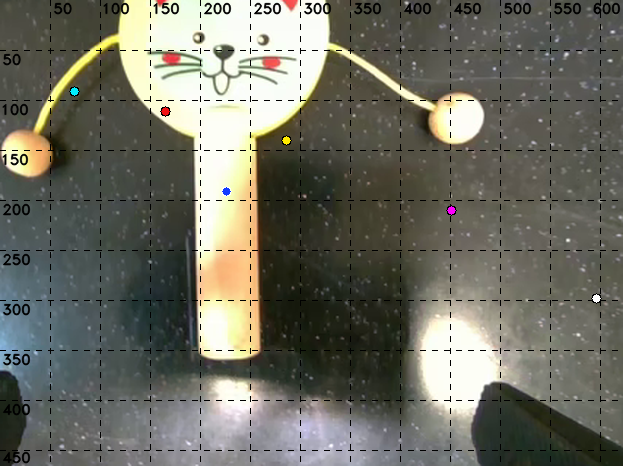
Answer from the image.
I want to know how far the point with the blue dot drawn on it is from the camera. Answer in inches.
4.0in
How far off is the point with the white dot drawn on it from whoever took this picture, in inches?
5.3in
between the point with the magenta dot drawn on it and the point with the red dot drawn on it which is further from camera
the point with the magenta dot drawn on it
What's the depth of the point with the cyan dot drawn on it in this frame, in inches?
4.7in
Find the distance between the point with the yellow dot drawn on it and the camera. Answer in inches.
4.9in
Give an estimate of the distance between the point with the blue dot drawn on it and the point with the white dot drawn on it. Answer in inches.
4.0in
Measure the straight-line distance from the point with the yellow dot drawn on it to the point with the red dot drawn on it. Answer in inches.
1.4in
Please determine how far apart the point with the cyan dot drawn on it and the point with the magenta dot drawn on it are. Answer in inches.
4.1in
